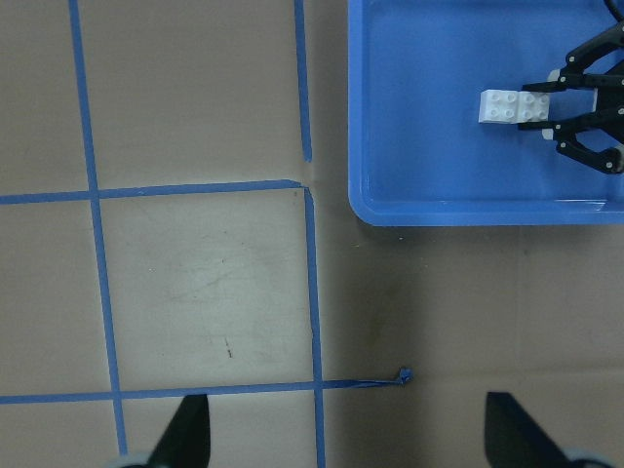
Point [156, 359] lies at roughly 53.5 cm from the camera.
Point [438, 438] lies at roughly 55.0 cm from the camera.
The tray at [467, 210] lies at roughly 48.9 cm from the camera.
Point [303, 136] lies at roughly 50.2 cm from the camera.
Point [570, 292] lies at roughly 52.5 cm from the camera.
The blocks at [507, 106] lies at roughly 47.6 cm from the camera.
